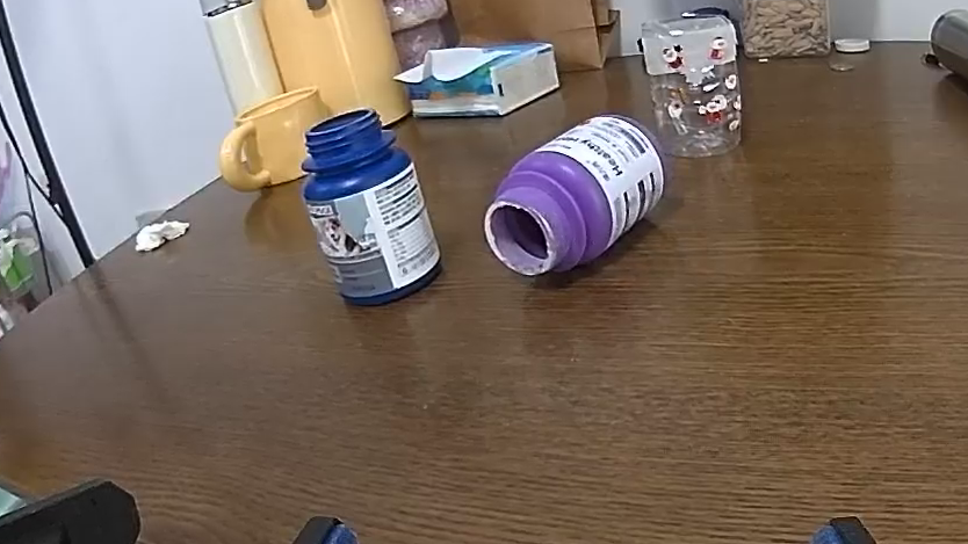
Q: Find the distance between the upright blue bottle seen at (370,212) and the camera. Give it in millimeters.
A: 356
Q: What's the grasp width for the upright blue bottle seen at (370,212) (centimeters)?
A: 6.2
